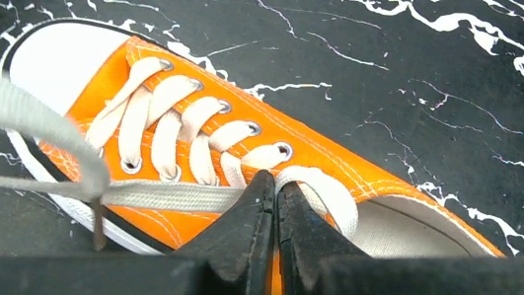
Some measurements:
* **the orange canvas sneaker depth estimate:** 7.0 inches
